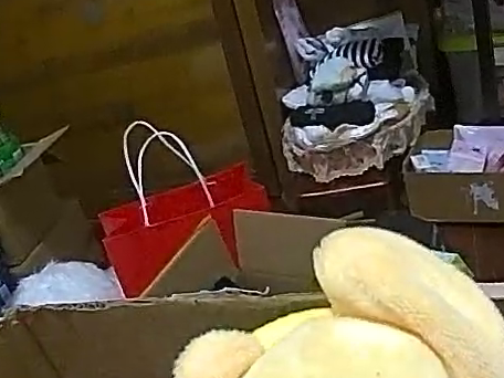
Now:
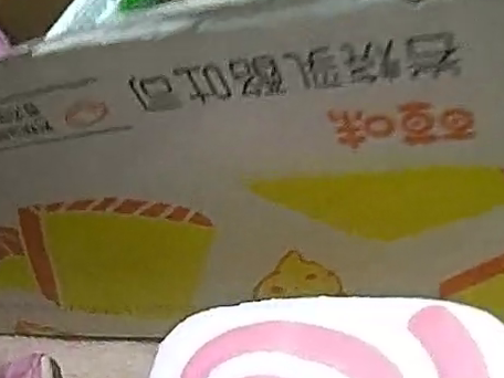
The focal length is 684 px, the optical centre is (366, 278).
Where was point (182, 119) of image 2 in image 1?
out of view
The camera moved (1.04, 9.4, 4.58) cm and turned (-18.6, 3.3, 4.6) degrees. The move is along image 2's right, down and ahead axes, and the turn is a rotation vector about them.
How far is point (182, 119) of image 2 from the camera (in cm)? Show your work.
Same point in image 1: out of view, so can't triangulate
Depth ≈ 11.5 cm
